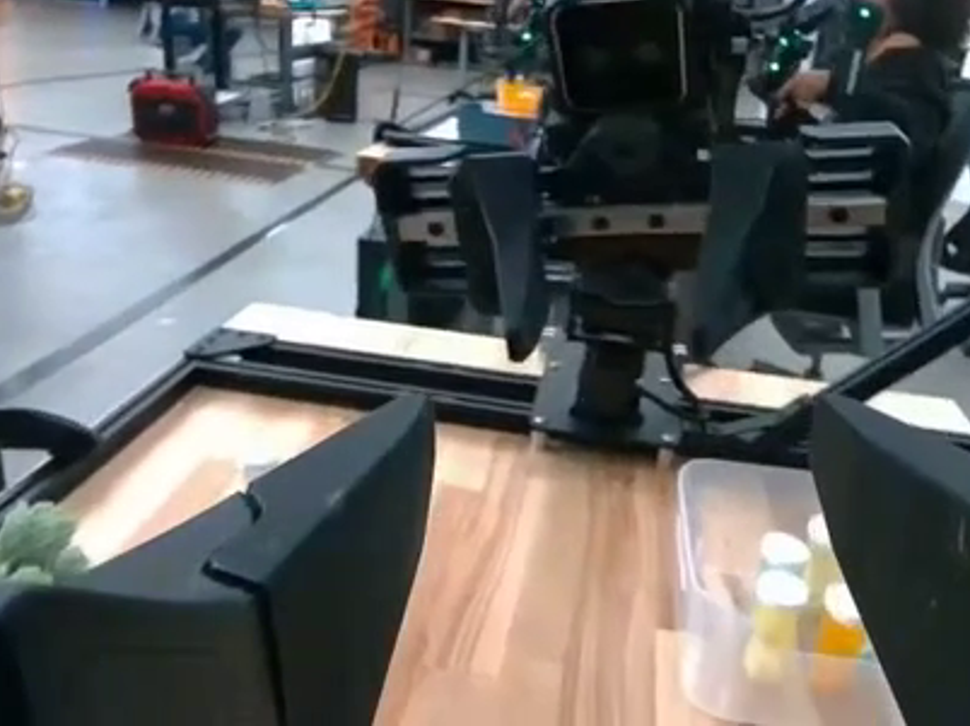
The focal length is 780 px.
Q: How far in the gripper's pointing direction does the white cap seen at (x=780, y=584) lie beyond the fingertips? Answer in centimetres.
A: 25.2 cm ahead.
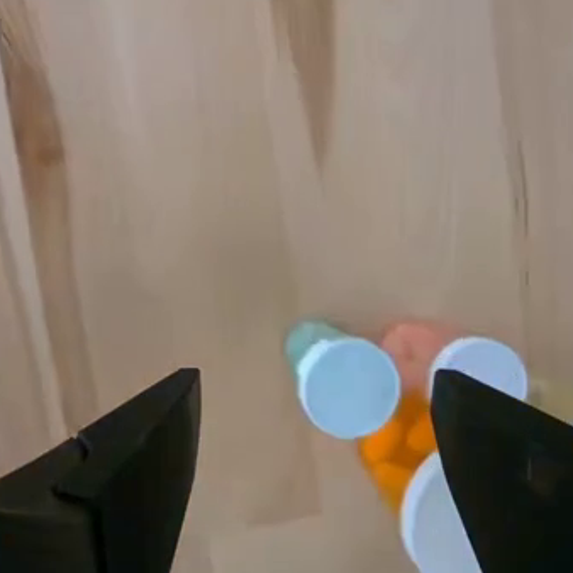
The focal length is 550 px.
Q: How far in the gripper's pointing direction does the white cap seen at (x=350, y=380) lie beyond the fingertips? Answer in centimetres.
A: 4.3 cm ahead.
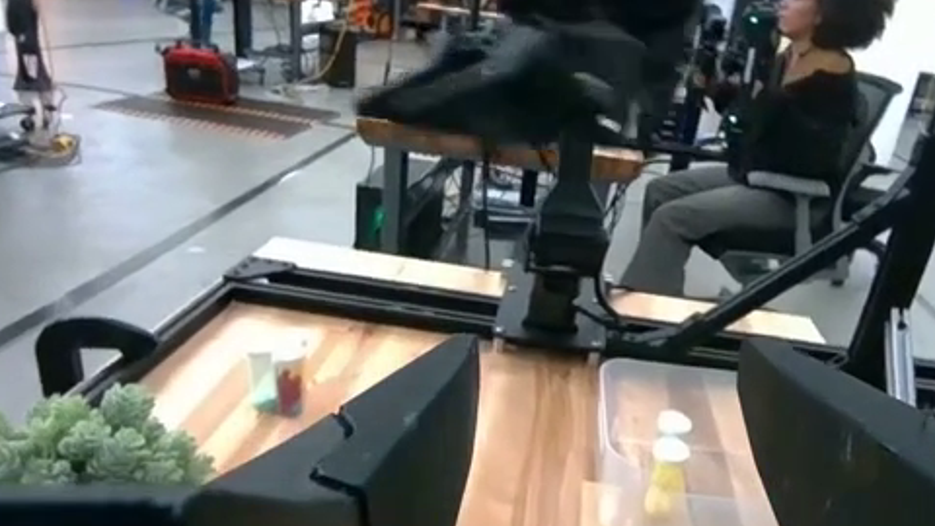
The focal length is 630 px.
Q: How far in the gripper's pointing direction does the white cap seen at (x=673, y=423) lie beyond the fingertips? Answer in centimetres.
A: 32.8 cm ahead.
